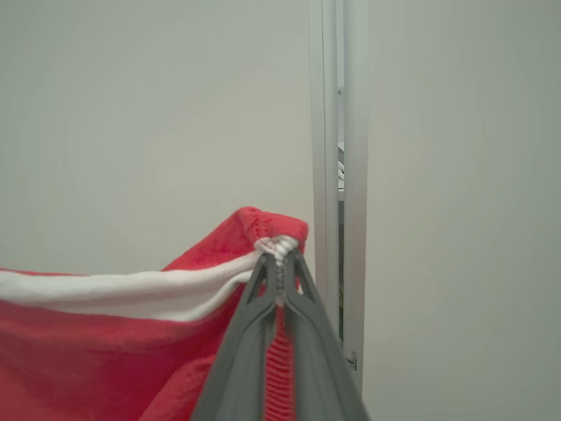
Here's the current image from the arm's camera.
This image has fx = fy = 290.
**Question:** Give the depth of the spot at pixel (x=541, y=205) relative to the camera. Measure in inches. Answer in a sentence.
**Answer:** Relative to the camera, the spot at pixel (x=541, y=205) sits at a depth of 13.1 in.

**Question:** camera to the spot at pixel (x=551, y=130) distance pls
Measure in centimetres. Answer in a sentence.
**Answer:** The camera is separated from the spot at pixel (x=551, y=130) by 32.2 cm.

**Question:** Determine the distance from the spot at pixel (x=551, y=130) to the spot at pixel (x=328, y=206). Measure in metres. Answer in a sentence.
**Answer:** The spot at pixel (x=551, y=130) and the spot at pixel (x=328, y=206) are 0.263 m apart.

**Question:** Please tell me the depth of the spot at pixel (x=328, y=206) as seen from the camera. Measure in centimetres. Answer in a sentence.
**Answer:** From where the picture was taken, the spot at pixel (x=328, y=206) is about 39.6 cm away.

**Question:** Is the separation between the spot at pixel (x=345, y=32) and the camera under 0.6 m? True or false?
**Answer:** true

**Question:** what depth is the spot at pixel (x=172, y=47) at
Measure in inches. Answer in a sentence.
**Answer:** The camera is separated from the spot at pixel (x=172, y=47) by 16.3 in.

